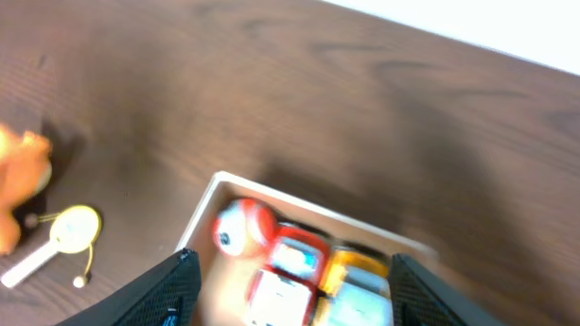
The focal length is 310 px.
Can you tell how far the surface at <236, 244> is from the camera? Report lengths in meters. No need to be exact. 0.27m
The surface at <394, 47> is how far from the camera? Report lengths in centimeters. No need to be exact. 45cm
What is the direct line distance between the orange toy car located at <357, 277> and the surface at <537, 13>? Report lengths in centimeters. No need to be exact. 40cm
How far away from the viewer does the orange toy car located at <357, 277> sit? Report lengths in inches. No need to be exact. 10in
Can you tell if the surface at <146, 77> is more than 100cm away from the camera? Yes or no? no
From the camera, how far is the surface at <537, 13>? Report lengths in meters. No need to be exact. 0.38m
